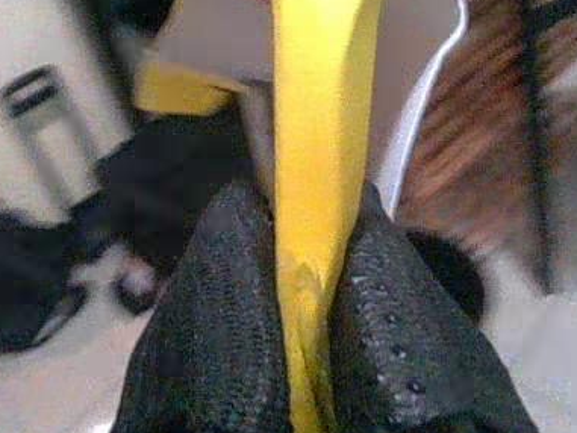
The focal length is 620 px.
Operator: distance from camera to the spot at pixel <491, 361>? Measure in millimetres. Format: JSON
Robot: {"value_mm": 75}
Operator: Tell me the distance between the spot at pixel <279, 205> and the spot at pixel <441, 156>. Measure in millimetres. Format: JSON
Robot: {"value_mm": 886}
Operator: Quick one: depth of the spot at pixel <441, 156>? Measure in millimetres. Format: JSON
Robot: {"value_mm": 923}
